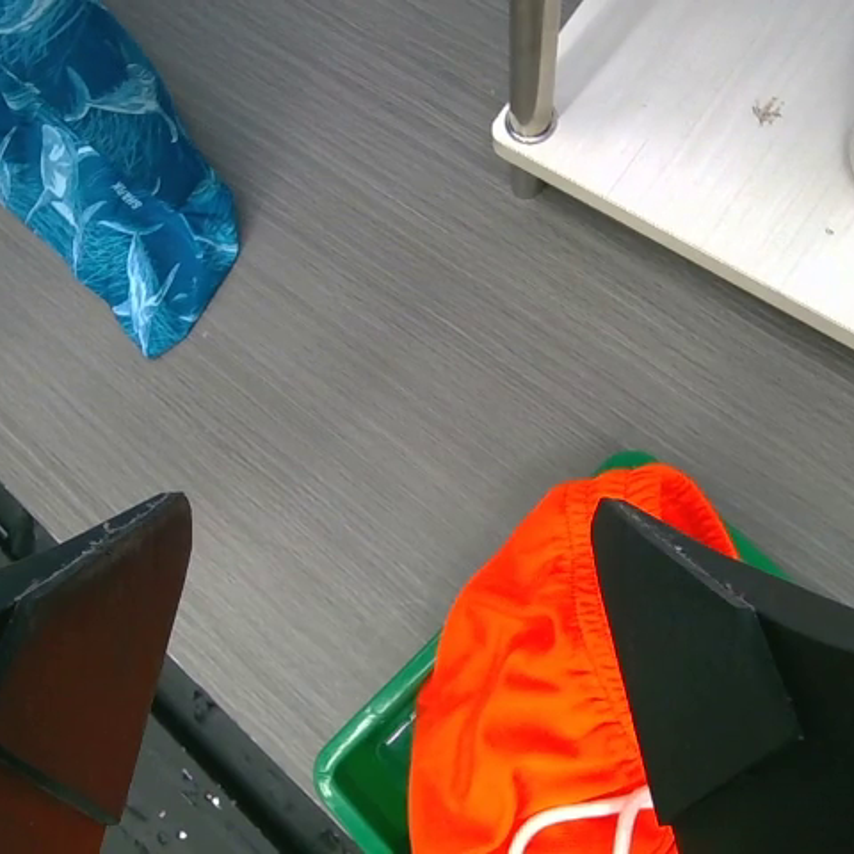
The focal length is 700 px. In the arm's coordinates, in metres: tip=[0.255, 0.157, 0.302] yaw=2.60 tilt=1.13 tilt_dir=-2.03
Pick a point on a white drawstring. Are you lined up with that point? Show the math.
White drawstring: pixel (630, 805)
Where the gripper would land if it went straight down: (473, 569)
Error right in the picture ≈ 0.073 m
Error up in the picture ≈ -0.106 m
Picture right, in the arm's axes = (cos(yaw), sin(yaw)) = (cos(2.60), sin(2.60)) = (-0.857, 0.516)
Picture up, in the arm's axes = (-sin(yaw), cos(yaw)) = (-0.516, -0.857)
Move = error right × picture right + error up × picture up = 0.073 × (-0.857, 0.516) + (-0.106) × (-0.516, -0.857) = (-0.008, 0.129) m
Goal = tip + move = (0.255, 0.157) + (-0.008, 0.129) = (0.247, 0.286) m
Length of the move = √((-0.008)² + 0.129²) = 0.129 m
Lined up (within 0.02 m)? 0.129 ≥ 0.02, so no
